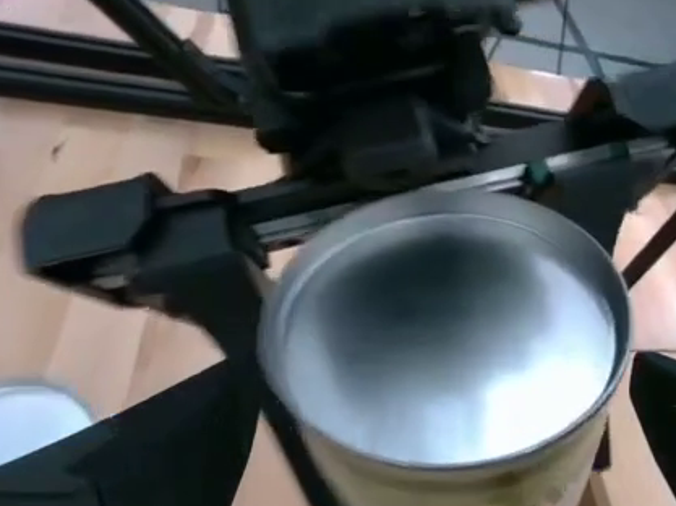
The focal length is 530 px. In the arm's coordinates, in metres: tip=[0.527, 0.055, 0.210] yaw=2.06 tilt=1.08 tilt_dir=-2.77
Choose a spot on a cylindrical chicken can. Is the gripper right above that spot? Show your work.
Cylindrical chicken can: at (443, 341)
Going straight down, the gripper lands at: (457, 368)
Error right in the image ≈ -0.008 m
Error up in the image ≈ -0.006 m, ignoring height (the point only appears above the landing spot because of the viewpoint)
Image right, in the arm's axes = (cos(yaw), sin(yaw)) = (cos(2.06), sin(2.06)) = (-0.470, 0.883)
Image up, in the arm's axes = (-sin(yaw), cos(yaw)) = (-0.883, -0.470)
Move = error right × image right + error up × image up = -0.008 × (-0.470, 0.883) + (-0.006) × (-0.883, -0.470) = (0.009, -0.004) m
Goal = tip + move = (0.527, 0.055) + (0.009, -0.004) = (0.536, 0.051) m
Distance to move = √(0.009² + (-0.004)²) = 0.010 m
Lined up (within 0.02 m)? 0.010 < 0.02, so yes
